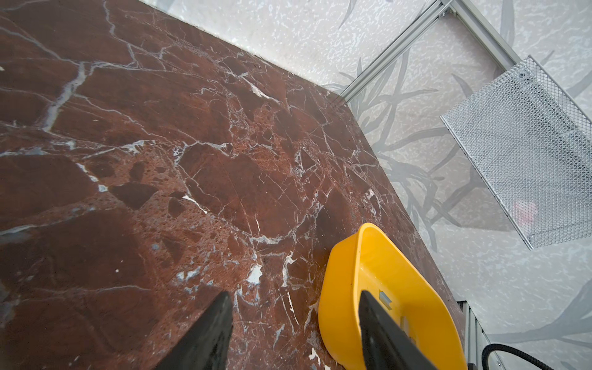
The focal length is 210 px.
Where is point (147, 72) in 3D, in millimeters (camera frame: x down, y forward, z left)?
(-120, 239, 170)

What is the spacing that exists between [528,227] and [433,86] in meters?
0.41

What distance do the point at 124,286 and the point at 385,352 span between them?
171 millimetres

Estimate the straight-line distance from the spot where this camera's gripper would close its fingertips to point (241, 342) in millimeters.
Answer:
124

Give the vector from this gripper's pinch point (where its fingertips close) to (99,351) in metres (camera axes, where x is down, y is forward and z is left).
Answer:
(0.044, 0.032, 0.119)

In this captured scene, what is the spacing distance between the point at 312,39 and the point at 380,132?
0.37m

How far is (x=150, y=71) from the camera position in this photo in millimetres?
242

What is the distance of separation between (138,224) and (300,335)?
184 mm

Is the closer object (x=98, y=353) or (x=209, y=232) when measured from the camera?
(x=98, y=353)

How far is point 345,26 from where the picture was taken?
53.0cm

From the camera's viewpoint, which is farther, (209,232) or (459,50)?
(459,50)

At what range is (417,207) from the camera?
0.68m

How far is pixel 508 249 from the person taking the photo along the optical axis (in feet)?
1.80

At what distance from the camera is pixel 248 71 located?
0.39 meters

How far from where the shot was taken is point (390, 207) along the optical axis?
559mm

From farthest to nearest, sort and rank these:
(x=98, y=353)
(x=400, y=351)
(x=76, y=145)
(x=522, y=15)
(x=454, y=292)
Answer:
(x=454, y=292), (x=522, y=15), (x=76, y=145), (x=98, y=353), (x=400, y=351)

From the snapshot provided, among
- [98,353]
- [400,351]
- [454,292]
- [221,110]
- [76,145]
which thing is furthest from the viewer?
[454,292]

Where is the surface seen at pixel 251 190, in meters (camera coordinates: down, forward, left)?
(0.008, 0.264, 0.055)

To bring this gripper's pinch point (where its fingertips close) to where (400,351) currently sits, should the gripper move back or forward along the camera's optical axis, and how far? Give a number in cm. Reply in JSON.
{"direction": "back", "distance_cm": 3.3}

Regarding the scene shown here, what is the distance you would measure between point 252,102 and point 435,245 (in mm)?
669

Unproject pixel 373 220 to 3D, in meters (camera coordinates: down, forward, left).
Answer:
(0.074, 0.453, -0.172)

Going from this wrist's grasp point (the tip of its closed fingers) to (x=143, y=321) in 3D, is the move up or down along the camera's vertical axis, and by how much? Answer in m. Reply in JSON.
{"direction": "down", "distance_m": 0.039}

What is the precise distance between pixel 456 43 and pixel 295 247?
0.71 m

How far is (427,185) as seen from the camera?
2.146 feet

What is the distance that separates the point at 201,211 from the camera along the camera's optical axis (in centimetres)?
20.8

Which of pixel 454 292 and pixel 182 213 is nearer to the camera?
pixel 182 213

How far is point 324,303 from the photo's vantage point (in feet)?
0.78
